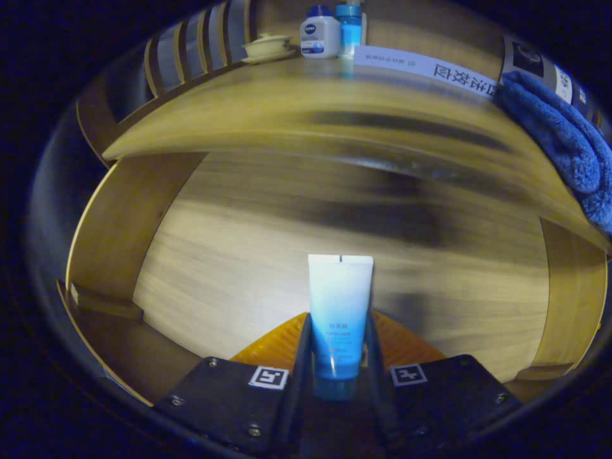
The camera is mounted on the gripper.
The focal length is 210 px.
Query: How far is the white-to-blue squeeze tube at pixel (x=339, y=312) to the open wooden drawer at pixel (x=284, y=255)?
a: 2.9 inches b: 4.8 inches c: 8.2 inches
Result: a
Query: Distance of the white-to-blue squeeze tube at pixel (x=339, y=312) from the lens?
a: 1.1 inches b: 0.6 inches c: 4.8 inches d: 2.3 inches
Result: c
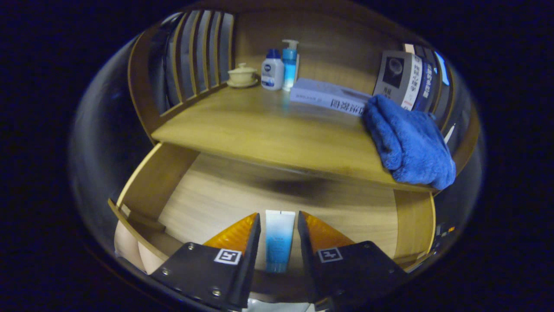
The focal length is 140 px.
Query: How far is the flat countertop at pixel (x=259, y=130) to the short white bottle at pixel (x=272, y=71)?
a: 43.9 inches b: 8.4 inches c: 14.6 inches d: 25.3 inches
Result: b
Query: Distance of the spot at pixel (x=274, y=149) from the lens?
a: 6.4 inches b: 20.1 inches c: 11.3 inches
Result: a
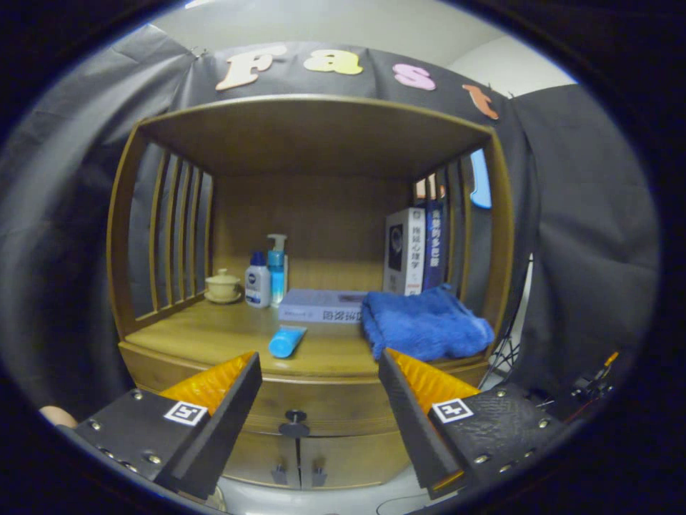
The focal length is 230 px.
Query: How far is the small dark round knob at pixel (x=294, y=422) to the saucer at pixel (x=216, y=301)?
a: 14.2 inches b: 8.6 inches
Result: a
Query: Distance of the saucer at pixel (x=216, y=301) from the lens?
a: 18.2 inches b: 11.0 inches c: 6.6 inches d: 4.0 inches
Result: a
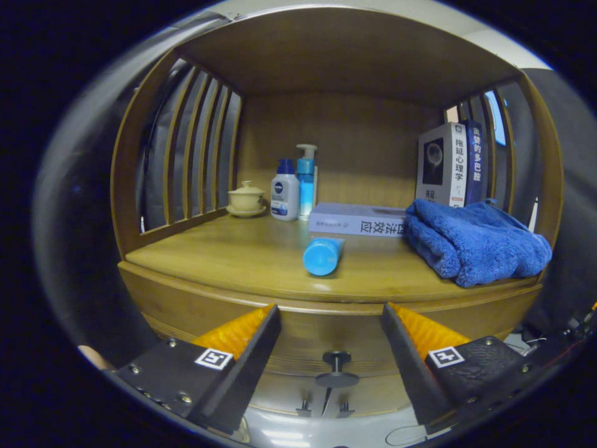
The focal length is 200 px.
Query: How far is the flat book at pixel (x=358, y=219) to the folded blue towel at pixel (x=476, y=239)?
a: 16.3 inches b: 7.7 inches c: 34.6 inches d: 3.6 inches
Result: b
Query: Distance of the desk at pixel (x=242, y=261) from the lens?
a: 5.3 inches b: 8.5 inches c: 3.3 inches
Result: b
